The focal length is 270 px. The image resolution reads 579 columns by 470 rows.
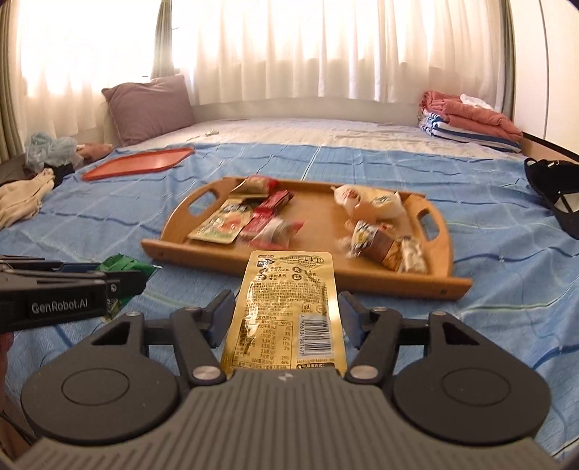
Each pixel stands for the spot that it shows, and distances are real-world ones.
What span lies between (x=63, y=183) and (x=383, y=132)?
1.349 meters

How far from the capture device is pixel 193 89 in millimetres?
1653

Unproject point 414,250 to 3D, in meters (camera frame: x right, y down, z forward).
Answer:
(0.144, 0.022, 0.282)

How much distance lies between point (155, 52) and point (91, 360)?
200.0 centimetres

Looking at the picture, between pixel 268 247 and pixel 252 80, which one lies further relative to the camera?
pixel 252 80

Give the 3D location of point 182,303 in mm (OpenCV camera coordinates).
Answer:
(-104, 72, 246)

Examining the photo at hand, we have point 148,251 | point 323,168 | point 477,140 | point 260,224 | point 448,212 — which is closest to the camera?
point 148,251

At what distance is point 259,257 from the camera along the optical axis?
7.27 inches

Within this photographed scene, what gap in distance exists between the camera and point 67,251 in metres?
0.324

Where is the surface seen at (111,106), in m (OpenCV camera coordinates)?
(-0.973, -0.693, 1.145)

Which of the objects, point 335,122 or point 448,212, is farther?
point 335,122

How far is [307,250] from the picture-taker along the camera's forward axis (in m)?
0.322

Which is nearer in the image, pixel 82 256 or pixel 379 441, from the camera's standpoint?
pixel 379 441

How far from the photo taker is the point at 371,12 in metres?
1.161

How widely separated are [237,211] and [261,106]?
58.40 inches

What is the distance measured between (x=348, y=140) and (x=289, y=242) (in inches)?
31.27

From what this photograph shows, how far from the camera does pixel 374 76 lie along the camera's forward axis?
54.59 inches

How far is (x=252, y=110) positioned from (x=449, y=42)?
55.74 inches

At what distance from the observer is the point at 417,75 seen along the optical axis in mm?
1342

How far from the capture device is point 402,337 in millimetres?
82

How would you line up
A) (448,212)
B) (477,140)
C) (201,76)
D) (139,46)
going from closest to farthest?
(448,212) < (477,140) < (139,46) < (201,76)

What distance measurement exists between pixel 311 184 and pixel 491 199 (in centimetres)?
39.2

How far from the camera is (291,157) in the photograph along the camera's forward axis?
721 mm
